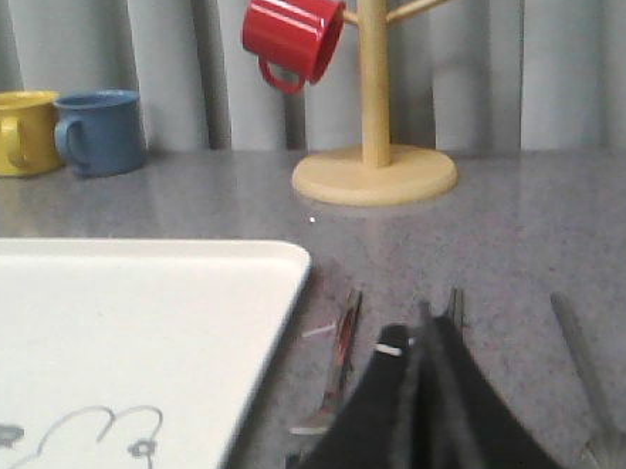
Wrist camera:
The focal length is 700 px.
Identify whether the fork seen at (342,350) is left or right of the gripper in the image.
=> left
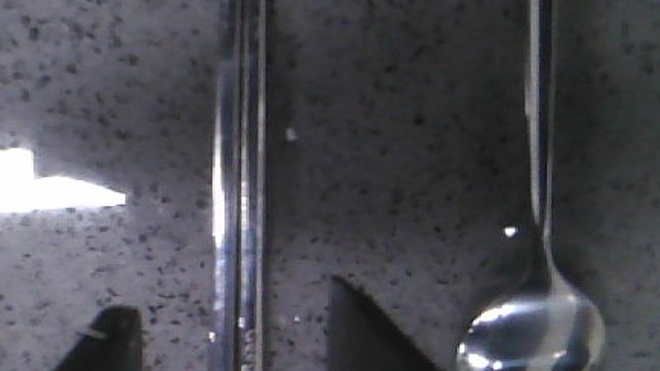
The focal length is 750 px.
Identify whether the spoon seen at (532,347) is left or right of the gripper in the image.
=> right
